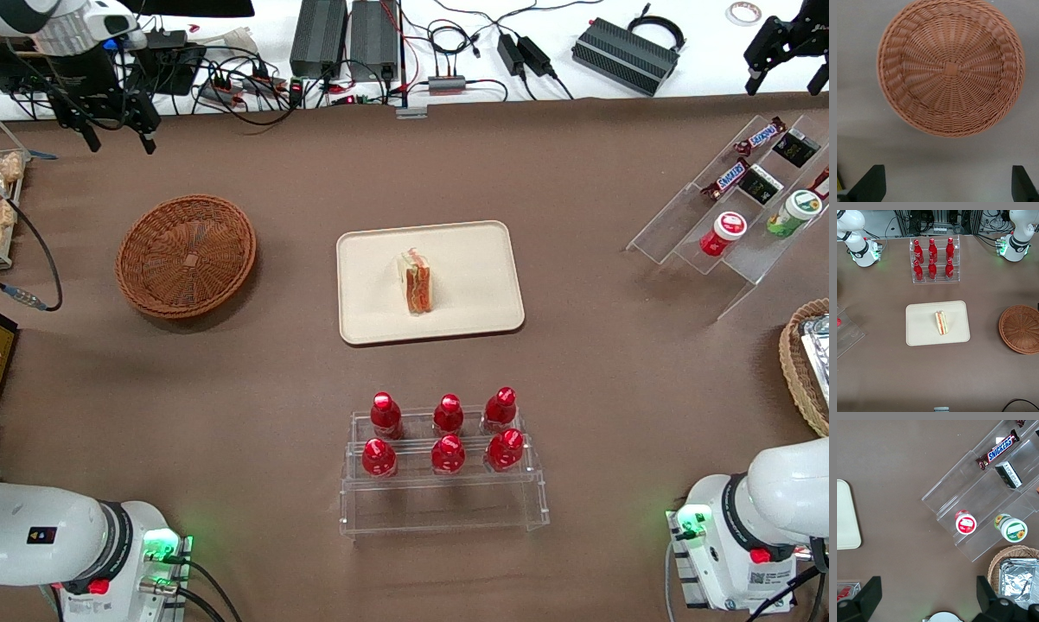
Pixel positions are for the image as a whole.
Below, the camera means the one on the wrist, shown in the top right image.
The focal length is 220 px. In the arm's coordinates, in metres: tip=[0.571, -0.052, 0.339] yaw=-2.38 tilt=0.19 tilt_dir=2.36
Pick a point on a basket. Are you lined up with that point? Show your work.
Basket: at (951, 63)
Where the gripper would land: (959, 71)
Error right in the image ~ -0.015 m
Error up in the image ~ 0.016 m
Image right, in the arm's axes = (cos(yaw), sin(yaw)) = (cos(-2.38), sin(-2.38)) = (-0.724, -0.690)
Image up, in the arm's axes = (-sin(yaw), cos(yaw)) = (0.690, -0.724)
Move = error right * image right + error up * image up = -0.015 * (-0.724, -0.690) + 0.016 * (0.690, -0.724) = (0.022, -0.001) m
New position = tip + move = (0.571, -0.052) + (0.022, -0.001) = (0.593, -0.053) m
Distance to move = sqrt(0.022**2 + (-0.001)**2) = 0.022 m
Lined up (within 0.02 m)? 0.022 >= 0.02, so no
